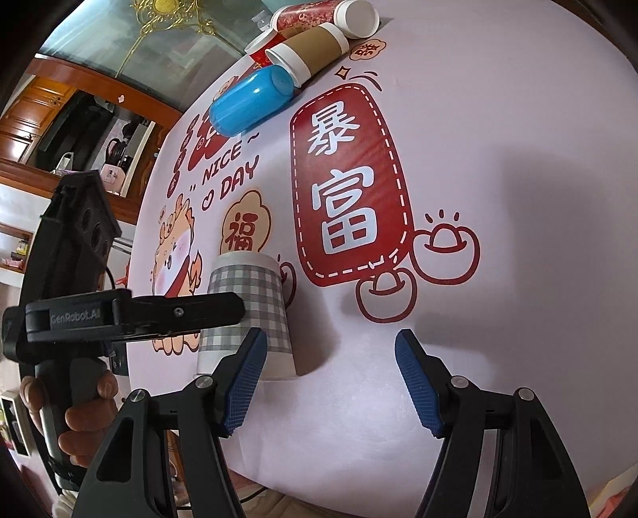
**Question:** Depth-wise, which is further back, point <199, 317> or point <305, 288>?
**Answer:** point <305, 288>

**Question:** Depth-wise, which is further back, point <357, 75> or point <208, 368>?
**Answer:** point <357, 75>

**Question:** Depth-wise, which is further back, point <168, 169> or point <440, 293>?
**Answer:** point <168, 169>

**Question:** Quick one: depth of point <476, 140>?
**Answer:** ~130 millimeters

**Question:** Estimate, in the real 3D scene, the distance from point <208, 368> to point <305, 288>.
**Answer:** ~91 millimeters

